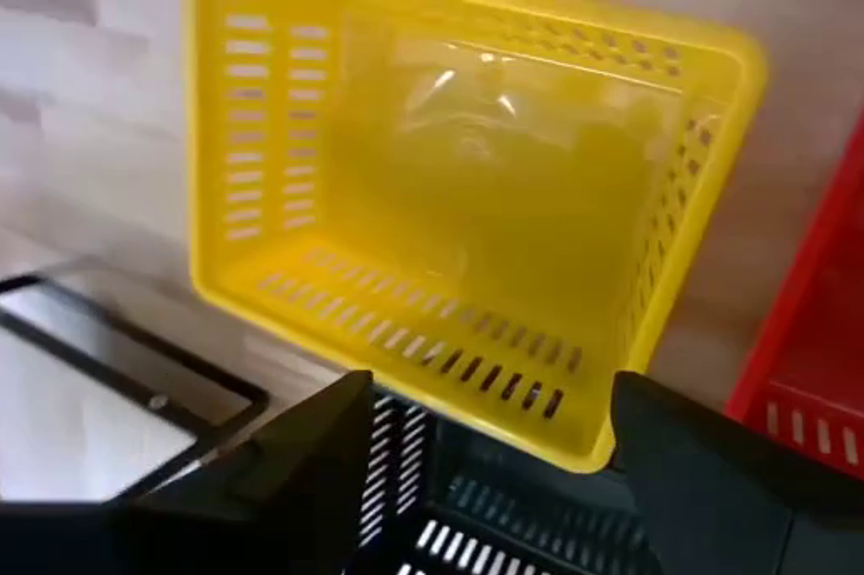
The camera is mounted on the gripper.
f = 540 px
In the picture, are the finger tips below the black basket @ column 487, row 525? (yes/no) no
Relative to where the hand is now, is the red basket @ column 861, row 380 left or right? right
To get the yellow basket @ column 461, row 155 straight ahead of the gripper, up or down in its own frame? up
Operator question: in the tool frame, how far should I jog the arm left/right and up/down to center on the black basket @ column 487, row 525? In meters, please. 0.005 meters to the right, 0.111 meters down
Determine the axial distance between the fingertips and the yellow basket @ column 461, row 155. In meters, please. 0.102 meters
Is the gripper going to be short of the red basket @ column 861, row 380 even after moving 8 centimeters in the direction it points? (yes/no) no
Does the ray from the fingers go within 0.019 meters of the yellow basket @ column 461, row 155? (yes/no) no
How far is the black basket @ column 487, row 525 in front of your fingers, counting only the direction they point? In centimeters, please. 8.6 centimeters
